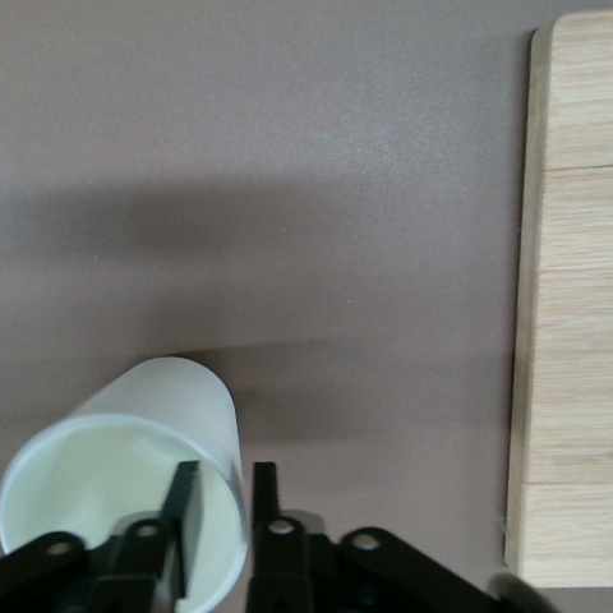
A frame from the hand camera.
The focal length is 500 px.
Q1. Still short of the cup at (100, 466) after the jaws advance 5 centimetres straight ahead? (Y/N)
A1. N

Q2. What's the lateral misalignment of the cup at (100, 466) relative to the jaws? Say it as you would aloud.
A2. left: five centimetres

